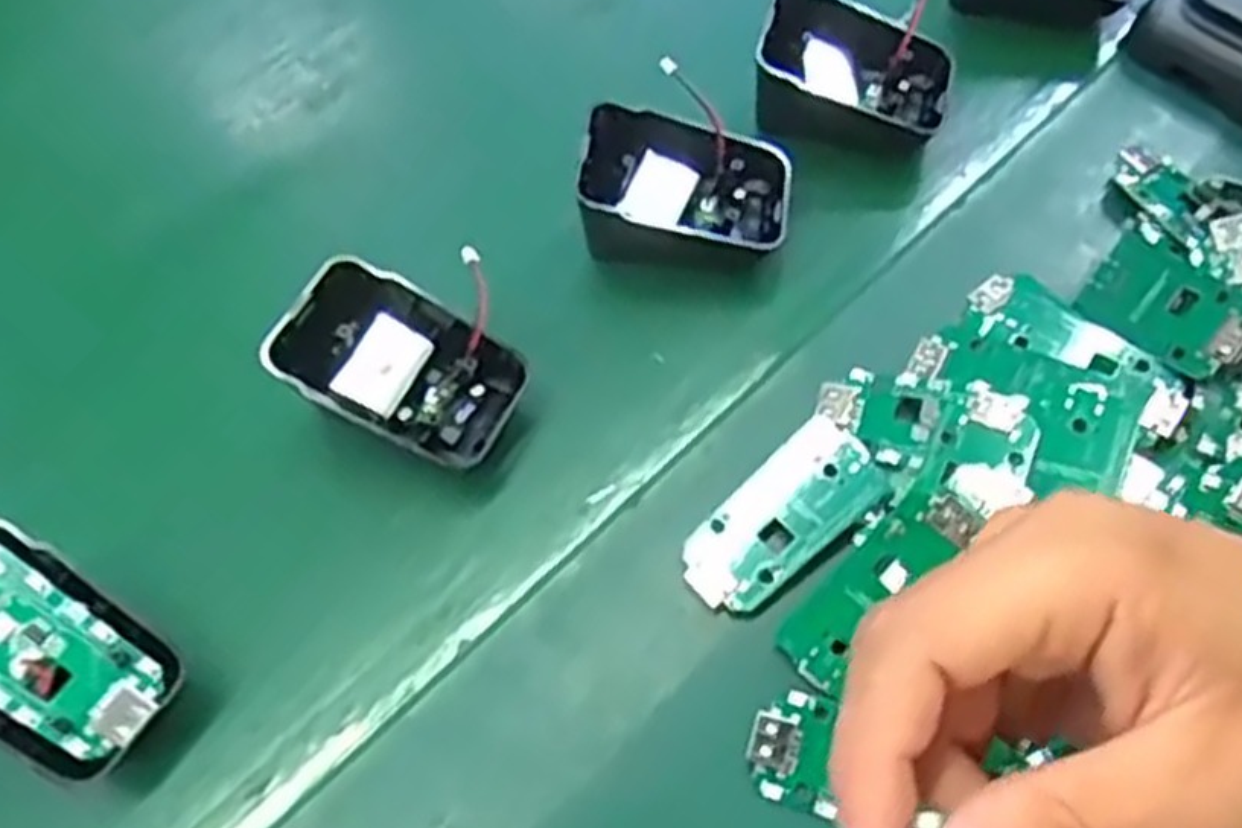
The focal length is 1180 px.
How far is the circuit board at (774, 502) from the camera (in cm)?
34.7
